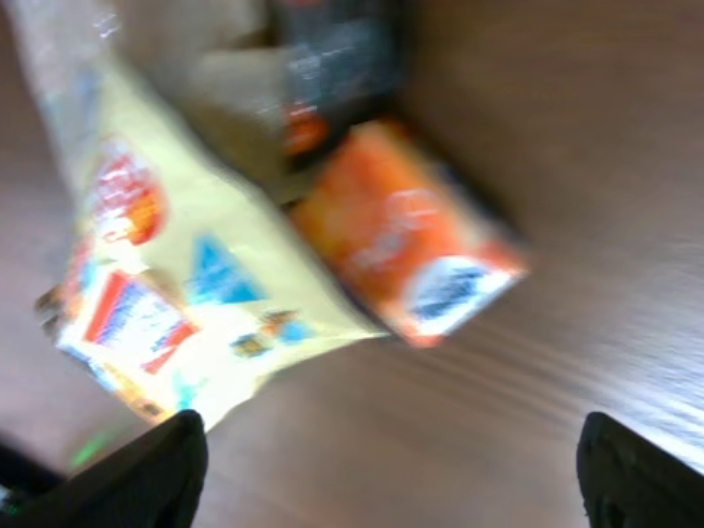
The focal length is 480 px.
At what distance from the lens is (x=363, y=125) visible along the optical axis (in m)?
0.164

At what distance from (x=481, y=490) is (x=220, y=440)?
18.3cm

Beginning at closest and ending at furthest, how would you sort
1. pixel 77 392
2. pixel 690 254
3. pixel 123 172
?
pixel 690 254 < pixel 123 172 < pixel 77 392

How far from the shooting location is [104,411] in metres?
0.391

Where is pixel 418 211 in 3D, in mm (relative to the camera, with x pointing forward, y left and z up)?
(161, -23, 18)

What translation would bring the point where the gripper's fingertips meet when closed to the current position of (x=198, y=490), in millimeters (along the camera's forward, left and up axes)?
(1, 37, -10)

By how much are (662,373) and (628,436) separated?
4.93 inches

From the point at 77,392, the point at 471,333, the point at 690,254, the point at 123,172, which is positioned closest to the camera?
the point at 690,254

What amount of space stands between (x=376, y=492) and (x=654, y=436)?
16.2cm

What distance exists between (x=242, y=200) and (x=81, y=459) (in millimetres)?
408

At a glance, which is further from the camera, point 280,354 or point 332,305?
point 280,354

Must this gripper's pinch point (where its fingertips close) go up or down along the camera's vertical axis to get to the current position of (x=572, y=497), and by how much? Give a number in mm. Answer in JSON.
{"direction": "down", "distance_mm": 79}

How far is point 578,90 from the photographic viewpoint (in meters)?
0.148

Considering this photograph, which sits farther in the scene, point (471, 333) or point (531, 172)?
point (471, 333)

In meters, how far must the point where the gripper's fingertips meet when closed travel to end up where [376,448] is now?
0.187

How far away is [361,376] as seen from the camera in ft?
0.814

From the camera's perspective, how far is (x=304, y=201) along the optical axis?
17.9 centimetres

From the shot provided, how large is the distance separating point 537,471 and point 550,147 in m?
0.157

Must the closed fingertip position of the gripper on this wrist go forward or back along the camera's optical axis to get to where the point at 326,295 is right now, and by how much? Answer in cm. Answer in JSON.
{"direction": "forward", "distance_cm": 8.4}

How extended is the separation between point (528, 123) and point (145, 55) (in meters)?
0.170

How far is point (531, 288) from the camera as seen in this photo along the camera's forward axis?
0.185 meters

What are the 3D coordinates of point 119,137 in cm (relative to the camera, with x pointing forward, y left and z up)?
(17.9, 8.4, 4.6)

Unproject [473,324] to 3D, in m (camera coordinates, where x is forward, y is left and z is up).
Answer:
(0.204, -0.053, -0.026)

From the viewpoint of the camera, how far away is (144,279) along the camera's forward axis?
20.5cm

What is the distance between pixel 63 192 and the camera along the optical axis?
0.289m

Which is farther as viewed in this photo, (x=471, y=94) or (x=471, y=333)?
(x=471, y=333)

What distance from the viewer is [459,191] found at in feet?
0.534
